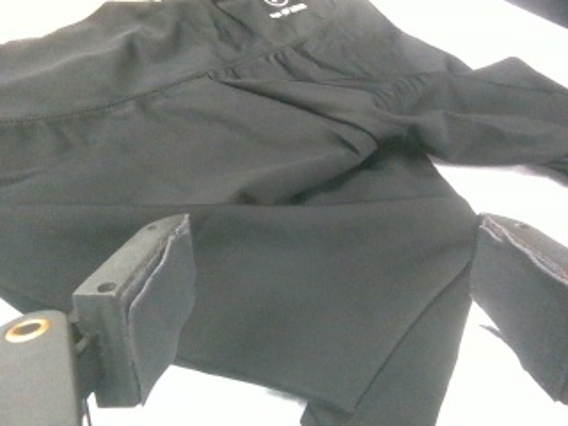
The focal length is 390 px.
Comparing the cloth at (274, 178) with point (142, 277), the object at greater depth is the cloth at (274, 178).
Along the camera's viewing axis, point (54, 245) is 18 centimetres out.
Point (448, 41) lies at roughly 34 centimetres from the camera.
Between the cloth at (274, 178) and point (446, 181), the distance is 11 centimetres.
The estimated depth of point (528, 55) from the camera is 35 centimetres.
The camera sees point (327, 258) at a depth of 19 centimetres.
Along the camera's viewing axis, point (446, 181) is 23 centimetres out.
